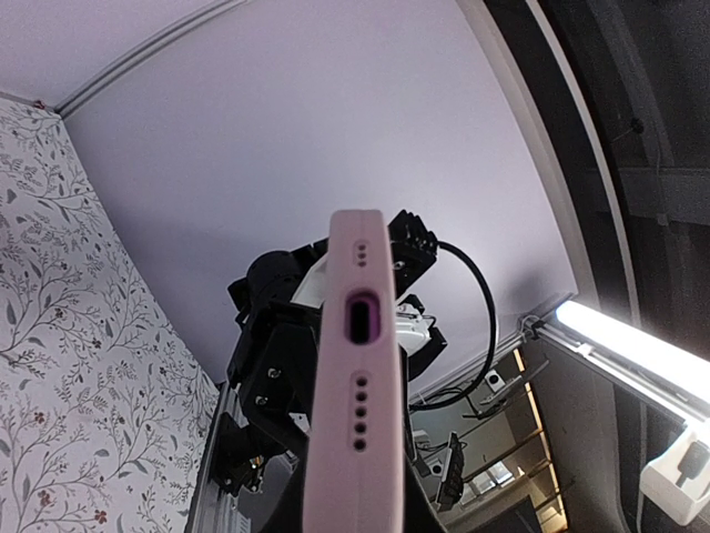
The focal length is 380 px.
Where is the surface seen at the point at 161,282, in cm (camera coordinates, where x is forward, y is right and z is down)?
(74.7, -41.0, 4.6)

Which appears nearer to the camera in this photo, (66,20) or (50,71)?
(66,20)

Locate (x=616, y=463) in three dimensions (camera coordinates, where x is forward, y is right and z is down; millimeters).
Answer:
(2989, 2863, 2187)

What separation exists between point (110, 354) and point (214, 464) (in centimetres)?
25.9

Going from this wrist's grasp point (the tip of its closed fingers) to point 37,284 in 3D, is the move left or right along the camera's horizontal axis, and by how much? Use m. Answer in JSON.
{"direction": "left", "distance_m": 0.410}

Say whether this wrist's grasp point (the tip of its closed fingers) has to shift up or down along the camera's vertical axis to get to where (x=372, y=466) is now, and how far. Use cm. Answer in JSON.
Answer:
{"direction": "up", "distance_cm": 1.8}

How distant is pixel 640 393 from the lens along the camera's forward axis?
51.1 centimetres

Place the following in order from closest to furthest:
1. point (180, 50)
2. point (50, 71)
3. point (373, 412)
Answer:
point (373, 412) < point (50, 71) < point (180, 50)

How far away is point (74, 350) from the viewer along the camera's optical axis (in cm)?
39.4

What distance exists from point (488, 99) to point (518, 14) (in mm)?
1913

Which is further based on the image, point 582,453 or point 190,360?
point 582,453

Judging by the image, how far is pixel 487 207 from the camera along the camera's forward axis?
85.4 cm

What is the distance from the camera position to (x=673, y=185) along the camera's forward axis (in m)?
1.664

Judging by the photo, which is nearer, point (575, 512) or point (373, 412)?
point (373, 412)

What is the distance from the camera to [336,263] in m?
0.082

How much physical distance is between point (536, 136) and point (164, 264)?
2.521 m

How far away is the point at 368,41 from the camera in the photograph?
2.420 feet

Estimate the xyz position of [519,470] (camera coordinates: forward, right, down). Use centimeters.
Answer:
(442.2, 237.4, 294.8)

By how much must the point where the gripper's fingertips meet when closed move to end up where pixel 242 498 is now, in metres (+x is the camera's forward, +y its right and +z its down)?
(0.473, -0.195, 0.371)

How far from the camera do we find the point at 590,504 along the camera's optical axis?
3.652m

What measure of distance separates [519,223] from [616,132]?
186.8 centimetres

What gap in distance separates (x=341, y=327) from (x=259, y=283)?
9.09 inches

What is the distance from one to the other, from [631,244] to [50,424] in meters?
2.615

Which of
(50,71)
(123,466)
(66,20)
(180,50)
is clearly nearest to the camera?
(123,466)

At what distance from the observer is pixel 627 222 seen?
72.90 inches

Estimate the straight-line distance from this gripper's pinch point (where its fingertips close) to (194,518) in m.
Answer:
0.503

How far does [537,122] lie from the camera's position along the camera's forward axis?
2.339 meters
